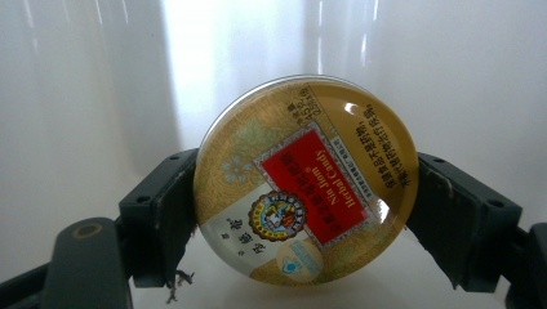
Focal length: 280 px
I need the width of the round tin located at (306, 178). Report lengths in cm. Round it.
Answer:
It's about 7cm across.
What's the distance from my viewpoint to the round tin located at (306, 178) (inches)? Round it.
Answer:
Looks like 3in.
